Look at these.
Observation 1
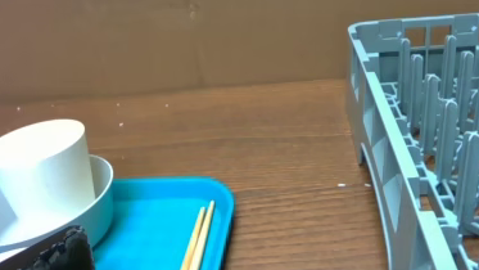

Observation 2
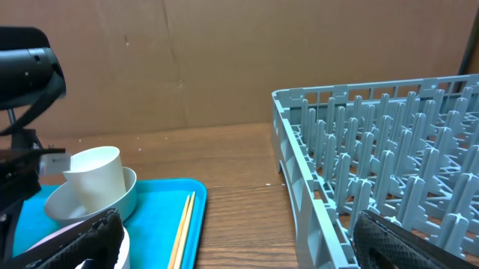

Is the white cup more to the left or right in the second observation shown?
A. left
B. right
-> A
